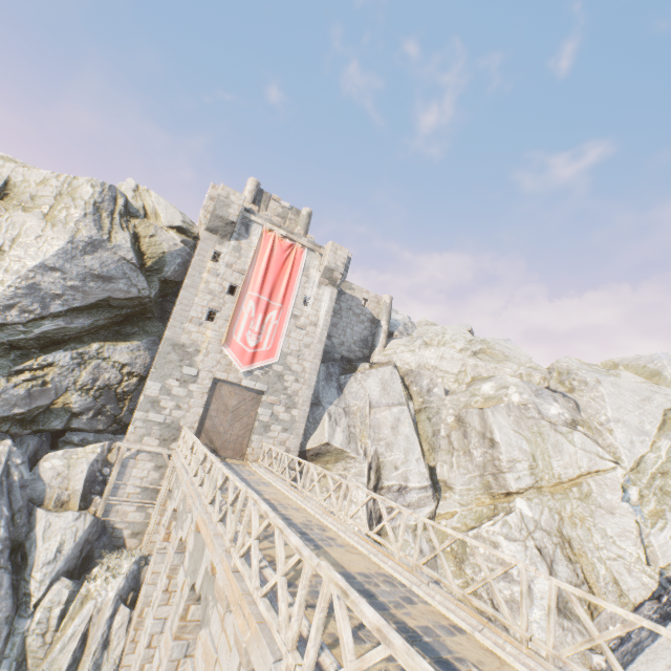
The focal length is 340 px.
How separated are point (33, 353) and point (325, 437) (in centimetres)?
1526

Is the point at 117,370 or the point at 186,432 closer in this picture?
the point at 186,432

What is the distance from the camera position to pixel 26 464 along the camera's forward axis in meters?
14.3

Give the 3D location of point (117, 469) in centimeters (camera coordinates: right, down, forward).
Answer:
(-1008, 619, 1554)

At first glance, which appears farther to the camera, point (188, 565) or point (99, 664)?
point (99, 664)

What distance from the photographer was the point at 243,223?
20312 millimetres

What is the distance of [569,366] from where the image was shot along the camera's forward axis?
24.1m

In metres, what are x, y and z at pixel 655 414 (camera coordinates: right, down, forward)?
(18.42, 4.55, 19.30)

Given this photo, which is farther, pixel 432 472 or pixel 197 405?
pixel 432 472

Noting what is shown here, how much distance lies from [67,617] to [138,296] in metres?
13.9

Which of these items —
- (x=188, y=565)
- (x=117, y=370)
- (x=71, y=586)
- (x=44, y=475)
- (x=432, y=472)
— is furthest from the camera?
(x=432, y=472)

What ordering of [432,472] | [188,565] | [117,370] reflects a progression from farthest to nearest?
[432,472]
[117,370]
[188,565]

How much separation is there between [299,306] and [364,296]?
26.4ft

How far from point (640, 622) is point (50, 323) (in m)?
20.5

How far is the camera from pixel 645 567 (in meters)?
14.6

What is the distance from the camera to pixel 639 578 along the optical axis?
14.5 meters

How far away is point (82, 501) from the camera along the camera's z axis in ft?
49.1

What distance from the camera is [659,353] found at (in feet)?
73.9

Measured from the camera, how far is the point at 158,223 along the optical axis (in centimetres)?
2133

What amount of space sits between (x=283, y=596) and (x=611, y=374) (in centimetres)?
2592

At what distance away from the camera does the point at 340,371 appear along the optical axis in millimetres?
25141

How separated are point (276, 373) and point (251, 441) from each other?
4068 millimetres

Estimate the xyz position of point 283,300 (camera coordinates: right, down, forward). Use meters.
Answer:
(-3.21, -2.18, 20.78)
